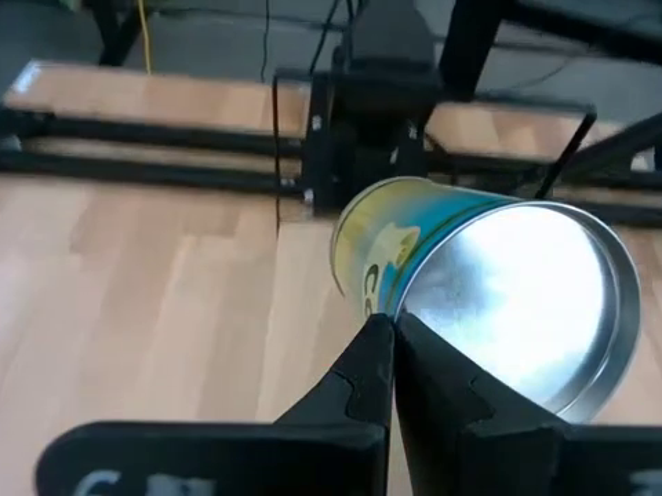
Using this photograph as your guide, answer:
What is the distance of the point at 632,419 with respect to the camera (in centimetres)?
34.0

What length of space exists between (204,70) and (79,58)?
22.10 inches

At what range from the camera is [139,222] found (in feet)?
1.37

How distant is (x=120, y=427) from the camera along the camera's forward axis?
3.6 centimetres

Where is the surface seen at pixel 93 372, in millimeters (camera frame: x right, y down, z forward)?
(-175, 92, 333)

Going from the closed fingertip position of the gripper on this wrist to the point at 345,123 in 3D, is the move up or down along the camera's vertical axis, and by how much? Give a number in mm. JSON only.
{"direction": "up", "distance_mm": 129}

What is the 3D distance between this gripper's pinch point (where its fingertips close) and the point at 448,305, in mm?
34

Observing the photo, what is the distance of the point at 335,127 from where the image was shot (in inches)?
15.91

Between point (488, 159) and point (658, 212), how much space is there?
19.0 cm

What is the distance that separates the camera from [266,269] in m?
0.40

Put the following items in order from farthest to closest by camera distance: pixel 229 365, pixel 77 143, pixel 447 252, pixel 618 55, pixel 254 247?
pixel 618 55, pixel 77 143, pixel 254 247, pixel 229 365, pixel 447 252

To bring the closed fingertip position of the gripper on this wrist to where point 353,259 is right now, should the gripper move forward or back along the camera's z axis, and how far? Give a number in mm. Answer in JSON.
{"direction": "forward", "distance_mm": 42}

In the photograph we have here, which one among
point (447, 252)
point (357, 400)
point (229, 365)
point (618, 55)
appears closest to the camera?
point (357, 400)

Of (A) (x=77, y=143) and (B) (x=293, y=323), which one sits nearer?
(B) (x=293, y=323)

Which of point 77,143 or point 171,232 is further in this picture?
point 77,143

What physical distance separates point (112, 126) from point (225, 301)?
234 mm

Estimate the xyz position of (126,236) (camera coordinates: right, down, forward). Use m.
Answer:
(-0.184, -0.010, 0.408)

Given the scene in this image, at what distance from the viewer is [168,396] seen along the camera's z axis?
0.33 m

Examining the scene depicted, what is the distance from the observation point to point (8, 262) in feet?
1.25

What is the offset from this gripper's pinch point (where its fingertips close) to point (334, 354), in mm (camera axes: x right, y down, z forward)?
(-12, 53, 198)

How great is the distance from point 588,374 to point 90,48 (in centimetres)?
240.7

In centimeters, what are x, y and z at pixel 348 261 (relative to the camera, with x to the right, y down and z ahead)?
(0.6, 0.5, 15.5)

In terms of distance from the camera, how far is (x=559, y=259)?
0.432 ft

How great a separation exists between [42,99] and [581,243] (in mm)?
565

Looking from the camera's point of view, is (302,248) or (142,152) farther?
(142,152)

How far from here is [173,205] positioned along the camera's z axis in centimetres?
43.2

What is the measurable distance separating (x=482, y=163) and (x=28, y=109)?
0.47 m
